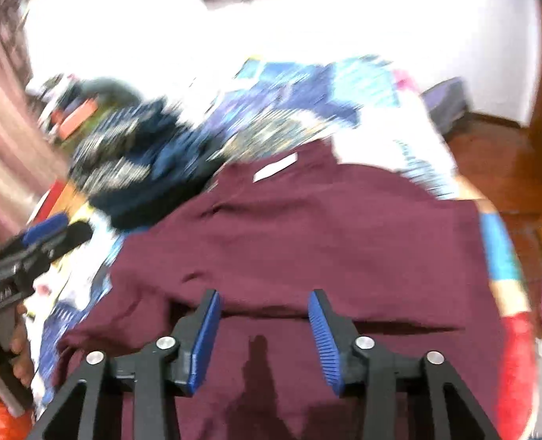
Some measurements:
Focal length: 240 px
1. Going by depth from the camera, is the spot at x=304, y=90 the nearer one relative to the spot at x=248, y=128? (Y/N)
N
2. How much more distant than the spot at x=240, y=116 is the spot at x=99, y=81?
about 59.3 centimetres
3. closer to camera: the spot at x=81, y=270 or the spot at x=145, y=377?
the spot at x=145, y=377
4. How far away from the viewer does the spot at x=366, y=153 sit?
about 30.4 centimetres
